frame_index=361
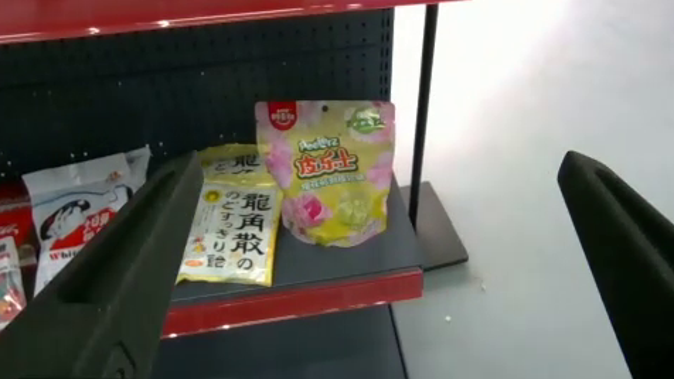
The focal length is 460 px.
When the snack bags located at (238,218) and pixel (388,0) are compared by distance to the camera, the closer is pixel (388,0).
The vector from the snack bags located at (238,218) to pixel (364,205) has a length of 18.5 cm.
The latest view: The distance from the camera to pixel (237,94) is 73.0 cm.
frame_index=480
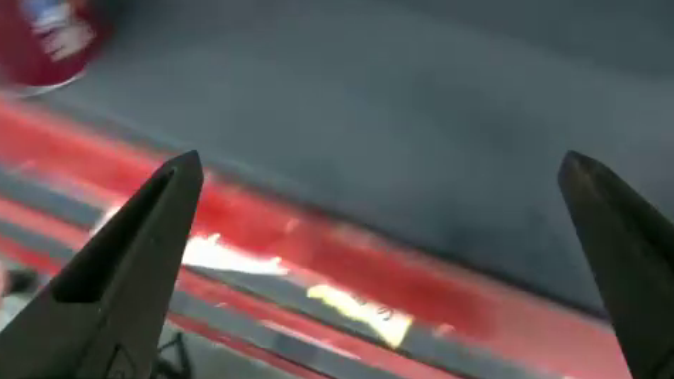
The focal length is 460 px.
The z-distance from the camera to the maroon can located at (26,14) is 20.4 cm.
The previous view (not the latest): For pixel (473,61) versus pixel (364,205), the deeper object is pixel (473,61).
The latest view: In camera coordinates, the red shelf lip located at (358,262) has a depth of 21.3 cm.
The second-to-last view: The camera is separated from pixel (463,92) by 164.7 cm.
